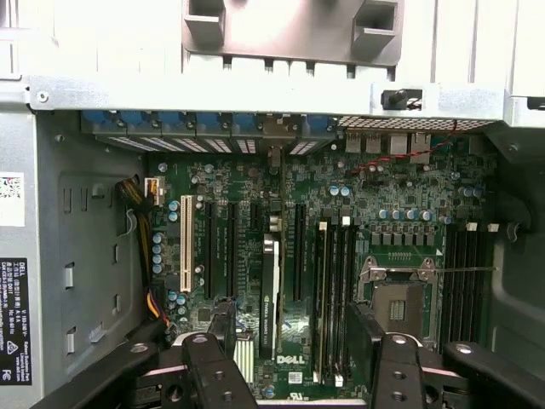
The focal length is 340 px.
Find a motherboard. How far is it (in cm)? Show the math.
Pixel: (292, 234)
Edges: (153, 273), (448, 263)
Span in pixels = √((448 - 153)² + (273 - 263)²) = 295 px
Actual span ≈ 27.3 cm
Distance from the camera = focal length · actual span / span in pixels = 340 · 27.3 / 295 = 31.5 cm
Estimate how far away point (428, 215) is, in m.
0.304
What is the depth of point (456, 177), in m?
0.310
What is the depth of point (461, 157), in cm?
31.0
